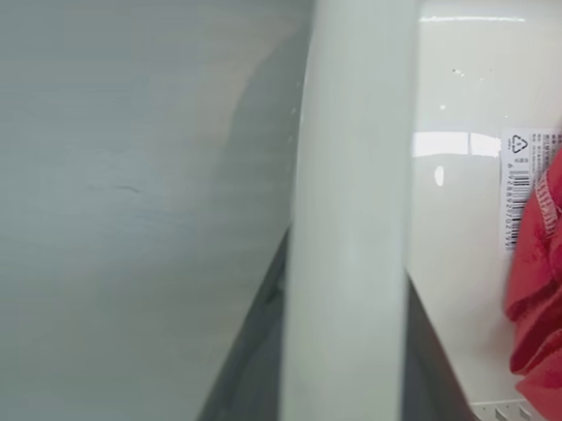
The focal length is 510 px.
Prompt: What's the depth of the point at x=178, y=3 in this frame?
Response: 0.217 metres

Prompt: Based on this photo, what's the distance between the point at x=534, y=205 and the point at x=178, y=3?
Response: 0.175 metres

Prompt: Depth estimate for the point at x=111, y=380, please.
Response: 0.219 metres

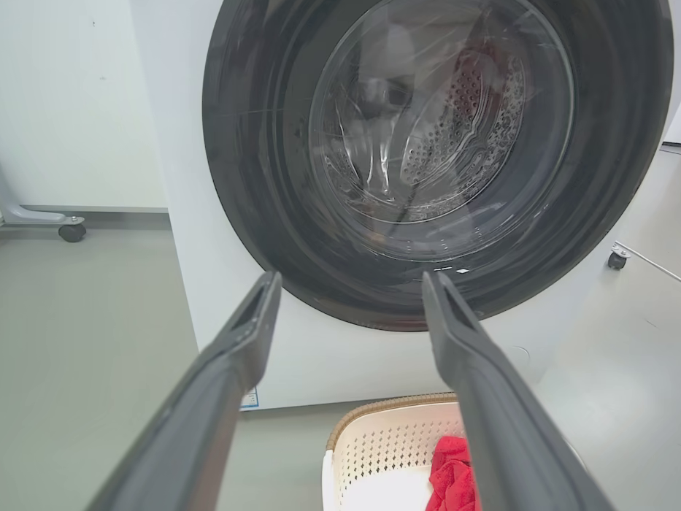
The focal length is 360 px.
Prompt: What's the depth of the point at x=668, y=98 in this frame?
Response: 0.365 metres

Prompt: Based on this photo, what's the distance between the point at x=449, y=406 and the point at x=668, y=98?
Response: 0.459 metres

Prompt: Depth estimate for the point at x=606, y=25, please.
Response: 0.330 metres

